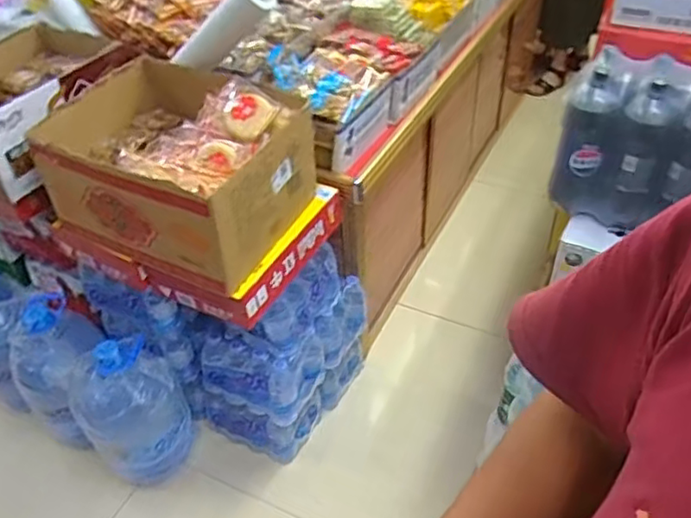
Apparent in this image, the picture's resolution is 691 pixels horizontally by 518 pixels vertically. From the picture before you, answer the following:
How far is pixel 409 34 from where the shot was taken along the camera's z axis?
5.442ft

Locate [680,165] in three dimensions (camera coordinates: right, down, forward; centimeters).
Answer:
(59.9, -16.8, 113.1)

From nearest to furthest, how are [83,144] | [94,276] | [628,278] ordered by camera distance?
1. [628,278]
2. [83,144]
3. [94,276]

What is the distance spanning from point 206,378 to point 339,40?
0.918 m

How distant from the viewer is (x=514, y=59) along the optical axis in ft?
9.005

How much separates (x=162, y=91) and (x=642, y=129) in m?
0.975

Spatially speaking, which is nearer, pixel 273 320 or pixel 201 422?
pixel 273 320

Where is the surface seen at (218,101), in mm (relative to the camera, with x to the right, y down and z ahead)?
(-249, -311, 1244)

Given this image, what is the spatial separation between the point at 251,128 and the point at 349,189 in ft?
0.984

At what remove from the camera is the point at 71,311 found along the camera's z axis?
160.6 centimetres

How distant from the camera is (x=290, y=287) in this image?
1.387 m

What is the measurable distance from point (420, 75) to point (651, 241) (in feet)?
4.652

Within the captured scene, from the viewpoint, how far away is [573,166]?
1.232m

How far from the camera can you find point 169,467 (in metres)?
1.563

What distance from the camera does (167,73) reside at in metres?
1.345

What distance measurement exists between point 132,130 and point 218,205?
411 millimetres

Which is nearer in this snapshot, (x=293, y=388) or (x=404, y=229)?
(x=293, y=388)

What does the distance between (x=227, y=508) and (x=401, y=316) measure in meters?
0.760

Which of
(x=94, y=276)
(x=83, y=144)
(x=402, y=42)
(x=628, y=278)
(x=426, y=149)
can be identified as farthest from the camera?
(x=426, y=149)

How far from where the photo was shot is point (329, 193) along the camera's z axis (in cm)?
142.7

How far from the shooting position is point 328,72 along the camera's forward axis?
58.34 inches

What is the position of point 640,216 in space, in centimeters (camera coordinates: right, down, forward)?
(58.4, -8.5, 125.0)
